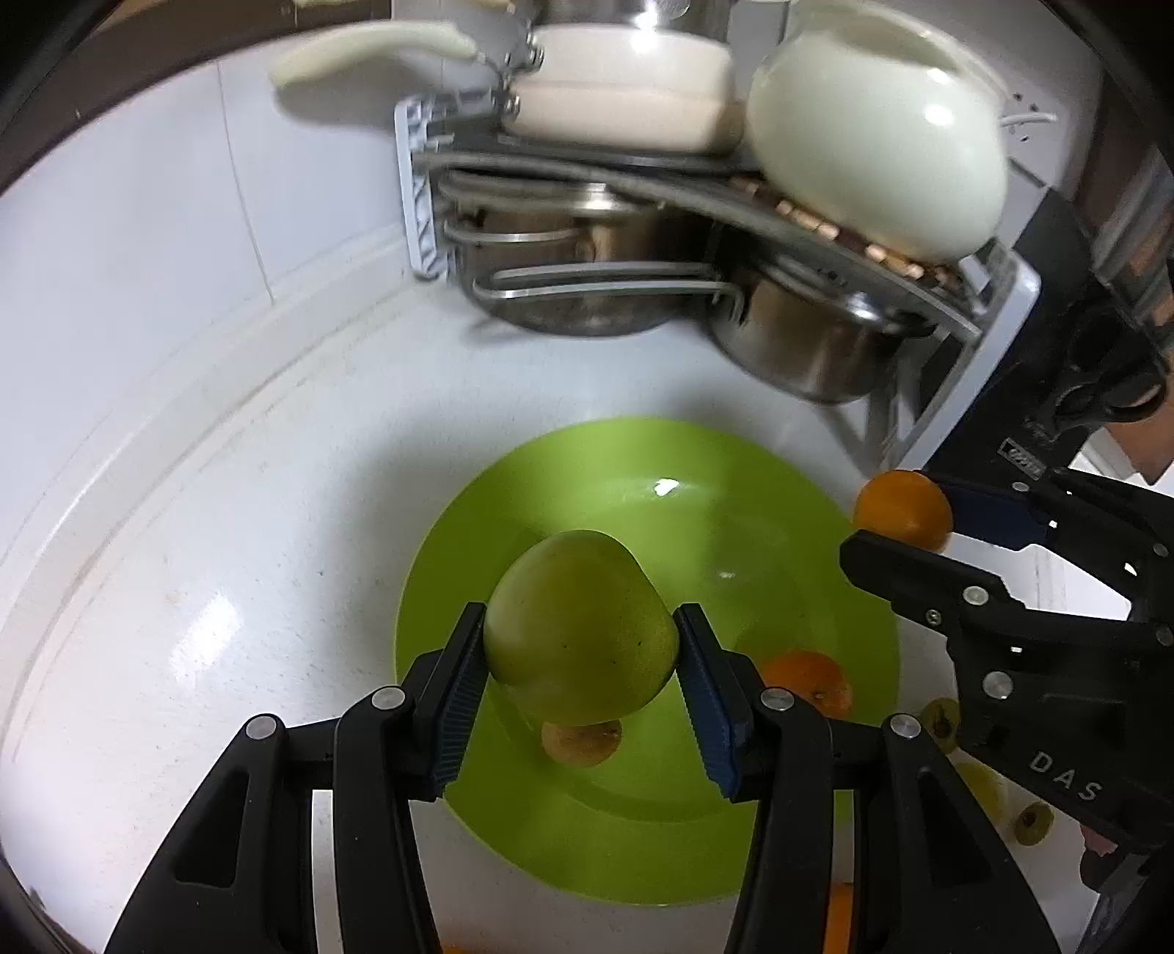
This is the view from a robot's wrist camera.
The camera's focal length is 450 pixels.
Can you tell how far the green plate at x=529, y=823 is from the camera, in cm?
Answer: 12.6 cm
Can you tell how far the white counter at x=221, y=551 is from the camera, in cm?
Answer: 19.0 cm
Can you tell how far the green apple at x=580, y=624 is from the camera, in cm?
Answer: 9.0 cm
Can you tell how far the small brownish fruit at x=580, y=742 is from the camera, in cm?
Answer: 13.6 cm
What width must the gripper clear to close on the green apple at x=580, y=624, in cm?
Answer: 4.1 cm
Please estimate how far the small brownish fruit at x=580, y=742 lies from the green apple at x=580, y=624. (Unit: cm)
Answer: 7.3 cm
